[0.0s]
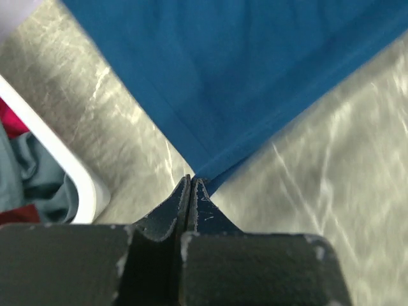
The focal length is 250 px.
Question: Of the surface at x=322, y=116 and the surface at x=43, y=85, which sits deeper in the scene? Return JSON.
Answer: {"result": "surface at x=43, y=85"}

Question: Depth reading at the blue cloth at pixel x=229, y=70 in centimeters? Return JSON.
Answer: {"result_cm": 28}

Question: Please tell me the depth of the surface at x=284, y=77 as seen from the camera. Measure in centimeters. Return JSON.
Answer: {"result_cm": 27}

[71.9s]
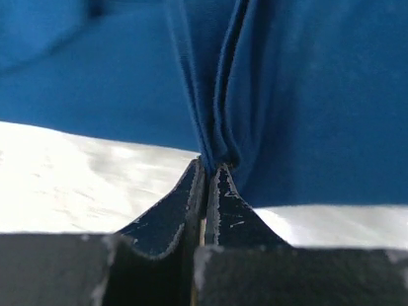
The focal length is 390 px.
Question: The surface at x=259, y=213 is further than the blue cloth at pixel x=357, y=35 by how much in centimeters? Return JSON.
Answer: {"result_cm": 3}

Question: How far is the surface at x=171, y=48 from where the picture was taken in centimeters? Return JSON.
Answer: {"result_cm": 23}

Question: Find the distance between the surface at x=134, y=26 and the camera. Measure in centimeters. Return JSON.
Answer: {"result_cm": 23}

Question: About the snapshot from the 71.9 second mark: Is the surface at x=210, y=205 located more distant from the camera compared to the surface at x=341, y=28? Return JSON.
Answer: {"result": false}

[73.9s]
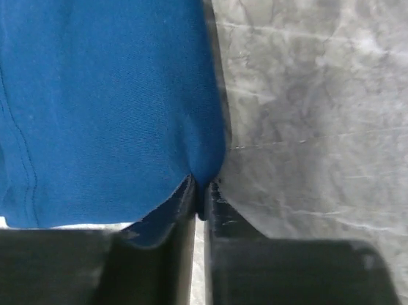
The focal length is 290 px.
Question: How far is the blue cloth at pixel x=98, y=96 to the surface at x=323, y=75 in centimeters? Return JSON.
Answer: {"result_cm": 12}

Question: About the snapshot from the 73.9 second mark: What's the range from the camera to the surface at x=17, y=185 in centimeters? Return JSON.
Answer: {"result_cm": 21}

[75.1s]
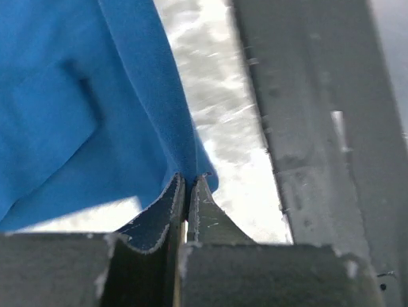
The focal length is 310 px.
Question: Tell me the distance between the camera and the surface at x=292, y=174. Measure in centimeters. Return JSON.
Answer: {"result_cm": 28}

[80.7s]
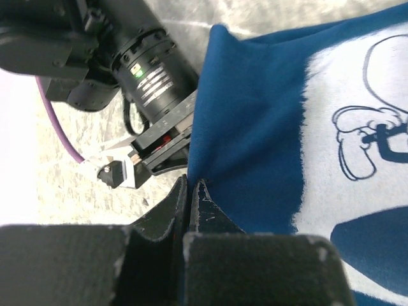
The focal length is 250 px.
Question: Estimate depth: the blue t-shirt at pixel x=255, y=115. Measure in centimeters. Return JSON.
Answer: {"result_cm": 19}

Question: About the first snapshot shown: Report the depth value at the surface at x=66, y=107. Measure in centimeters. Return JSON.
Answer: {"result_cm": 33}

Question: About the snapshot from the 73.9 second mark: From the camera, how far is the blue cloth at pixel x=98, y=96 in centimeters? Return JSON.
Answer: {"result_cm": 17}

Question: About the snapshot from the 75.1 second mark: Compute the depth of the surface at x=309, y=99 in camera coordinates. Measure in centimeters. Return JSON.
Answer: {"result_cm": 27}

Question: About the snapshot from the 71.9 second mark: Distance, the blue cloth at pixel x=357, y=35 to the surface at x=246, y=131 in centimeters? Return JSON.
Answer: {"result_cm": 8}

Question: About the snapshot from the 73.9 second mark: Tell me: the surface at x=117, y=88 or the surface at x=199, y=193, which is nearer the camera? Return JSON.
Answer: {"result": "surface at x=199, y=193"}

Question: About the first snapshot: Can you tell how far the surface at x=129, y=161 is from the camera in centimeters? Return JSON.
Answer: {"result_cm": 31}

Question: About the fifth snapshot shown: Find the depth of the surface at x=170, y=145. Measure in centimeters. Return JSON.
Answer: {"result_cm": 20}

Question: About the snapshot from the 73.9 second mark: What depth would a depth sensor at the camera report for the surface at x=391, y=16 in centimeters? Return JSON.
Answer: {"result_cm": 10}

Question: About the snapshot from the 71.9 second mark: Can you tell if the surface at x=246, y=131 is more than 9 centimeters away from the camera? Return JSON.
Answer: {"result": true}

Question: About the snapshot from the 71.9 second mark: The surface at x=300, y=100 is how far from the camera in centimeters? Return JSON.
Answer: {"result_cm": 20}

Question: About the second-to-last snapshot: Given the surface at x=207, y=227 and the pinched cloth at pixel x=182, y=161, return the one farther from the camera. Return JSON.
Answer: {"result": "pinched cloth at pixel x=182, y=161"}

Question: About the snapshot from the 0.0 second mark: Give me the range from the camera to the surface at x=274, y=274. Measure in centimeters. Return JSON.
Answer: {"result_cm": 3}

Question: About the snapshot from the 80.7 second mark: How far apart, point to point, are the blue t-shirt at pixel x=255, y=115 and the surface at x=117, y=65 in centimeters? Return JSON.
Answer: {"result_cm": 11}

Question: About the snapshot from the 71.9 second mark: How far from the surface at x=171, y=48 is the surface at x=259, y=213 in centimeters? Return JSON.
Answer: {"result_cm": 11}

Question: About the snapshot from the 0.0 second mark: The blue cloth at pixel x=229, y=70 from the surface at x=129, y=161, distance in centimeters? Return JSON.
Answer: {"result_cm": 16}

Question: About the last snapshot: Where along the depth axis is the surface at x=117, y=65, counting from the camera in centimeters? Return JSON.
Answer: {"result_cm": 19}

